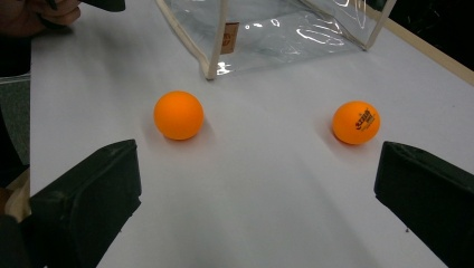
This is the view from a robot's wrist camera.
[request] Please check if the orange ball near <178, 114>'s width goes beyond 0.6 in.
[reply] yes
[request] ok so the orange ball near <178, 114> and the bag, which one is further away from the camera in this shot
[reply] the bag
